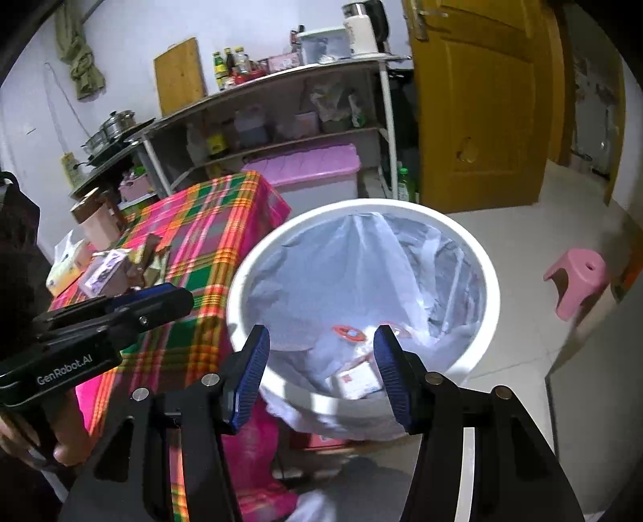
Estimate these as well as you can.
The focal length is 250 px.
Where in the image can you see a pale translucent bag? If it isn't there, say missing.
(322, 281)
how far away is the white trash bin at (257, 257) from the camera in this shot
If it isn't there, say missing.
About 255 mm
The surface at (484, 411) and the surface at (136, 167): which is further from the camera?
The surface at (136, 167)
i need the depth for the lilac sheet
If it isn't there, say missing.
missing
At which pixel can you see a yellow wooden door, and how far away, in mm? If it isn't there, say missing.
(482, 100), 662 mm
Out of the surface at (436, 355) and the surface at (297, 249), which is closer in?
The surface at (436, 355)
